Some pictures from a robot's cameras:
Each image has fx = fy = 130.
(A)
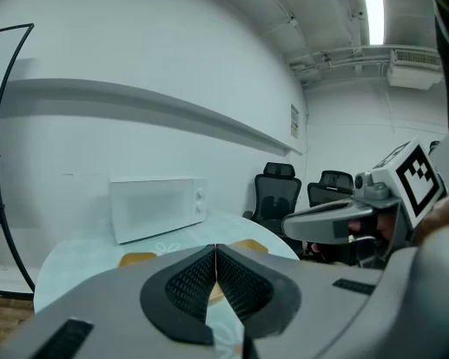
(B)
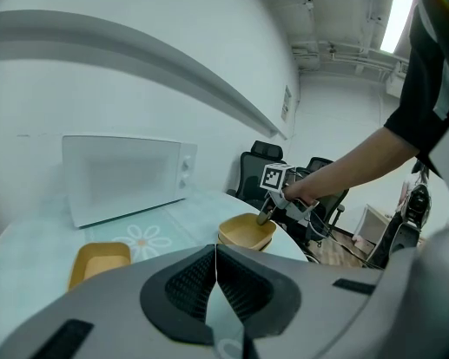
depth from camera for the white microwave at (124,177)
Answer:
0.32 m.
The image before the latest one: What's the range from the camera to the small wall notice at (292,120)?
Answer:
2.11 m.
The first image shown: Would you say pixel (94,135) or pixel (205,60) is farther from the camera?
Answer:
Pixel (205,60).
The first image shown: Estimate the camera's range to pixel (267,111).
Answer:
1.45 m.
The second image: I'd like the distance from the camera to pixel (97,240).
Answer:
0.23 m.
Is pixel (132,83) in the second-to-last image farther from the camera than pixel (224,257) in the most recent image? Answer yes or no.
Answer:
Yes.
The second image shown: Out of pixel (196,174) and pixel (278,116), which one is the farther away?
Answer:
Pixel (278,116).
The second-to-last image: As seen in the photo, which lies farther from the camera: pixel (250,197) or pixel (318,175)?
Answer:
Pixel (318,175).
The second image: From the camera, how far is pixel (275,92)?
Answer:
1.55 m.
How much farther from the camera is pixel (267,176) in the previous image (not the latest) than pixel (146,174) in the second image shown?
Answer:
1.12 m.
